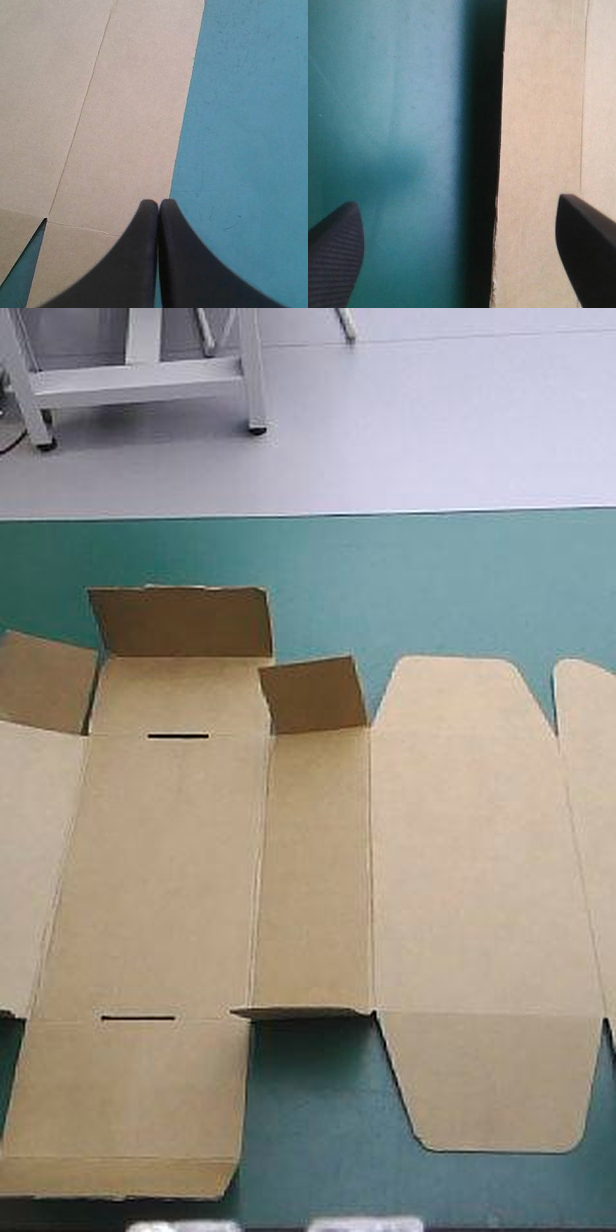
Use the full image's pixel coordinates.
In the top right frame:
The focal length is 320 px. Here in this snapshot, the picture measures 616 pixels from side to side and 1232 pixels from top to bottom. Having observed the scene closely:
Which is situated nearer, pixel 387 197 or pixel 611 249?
pixel 611 249

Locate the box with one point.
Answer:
[541,128]

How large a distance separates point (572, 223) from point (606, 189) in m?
0.194

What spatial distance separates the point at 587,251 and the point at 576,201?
0.018 m

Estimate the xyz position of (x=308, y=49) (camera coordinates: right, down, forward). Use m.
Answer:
(-0.091, -0.062, 0.185)

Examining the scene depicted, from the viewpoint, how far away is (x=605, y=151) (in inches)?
10.90

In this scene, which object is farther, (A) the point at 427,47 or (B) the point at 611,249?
(A) the point at 427,47

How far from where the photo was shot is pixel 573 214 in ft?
0.345

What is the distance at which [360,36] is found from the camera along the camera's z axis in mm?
195

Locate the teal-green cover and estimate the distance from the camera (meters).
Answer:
(350, 115), 0.196 meters

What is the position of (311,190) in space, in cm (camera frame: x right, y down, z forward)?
(-9.0, 2.2, 19.0)

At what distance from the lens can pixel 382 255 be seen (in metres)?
0.208

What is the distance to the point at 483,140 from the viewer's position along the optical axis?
0.232m

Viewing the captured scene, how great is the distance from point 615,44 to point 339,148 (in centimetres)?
24.4

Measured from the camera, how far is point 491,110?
233 millimetres

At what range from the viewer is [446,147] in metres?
0.221

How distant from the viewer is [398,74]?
0.206 m
